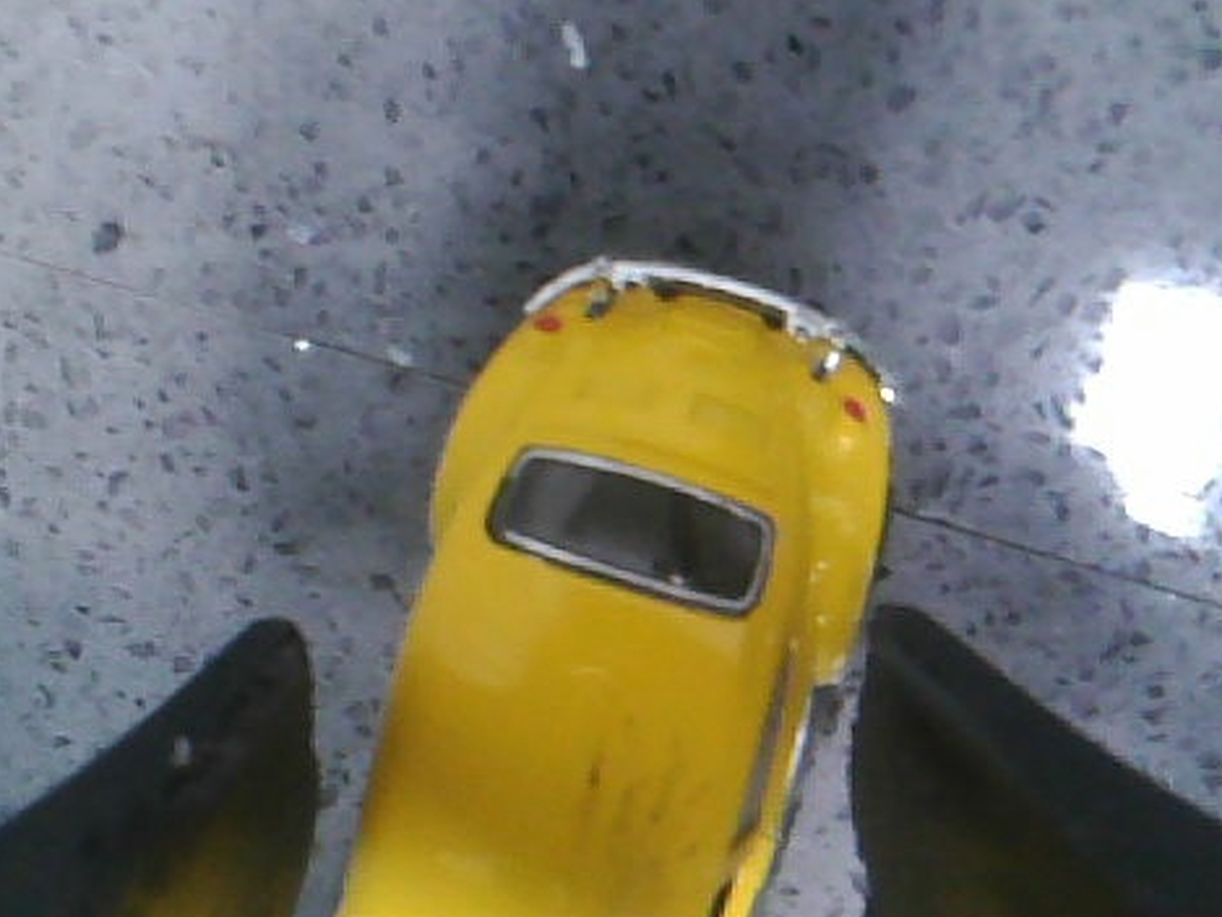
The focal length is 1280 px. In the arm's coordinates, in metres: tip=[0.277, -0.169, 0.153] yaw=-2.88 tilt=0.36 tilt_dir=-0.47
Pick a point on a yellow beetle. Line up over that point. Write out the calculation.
Yellow beetle: at (660, 501)
Spot straight below the gripper: (568, 769)
Gap right in the image: about 0.007 m
Gap up in the image: about 0.025 m
Image right, in the arm's axes = (cos(yaw), sin(yaw)) = (cos(-2.88), sin(-2.88)) = (-0.966, -0.259)
Image up, in the arm's axes = (-sin(yaw), cos(yaw)) = (0.259, -0.966)
Move = gap right * image right + gap up * image up = 0.007 * (-0.966, -0.259) + 0.025 * (0.259, -0.966) = (0.000, -0.026) m
New position = tip + move = (0.277, -0.169) + (0.000, -0.026) = (0.277, -0.195) m
Distance to move = sqrt(0.000^2 + (-0.026)^2) = 0.026 m
Already lined up (within 0.02 m)? 0.026 >= 0.02, so no
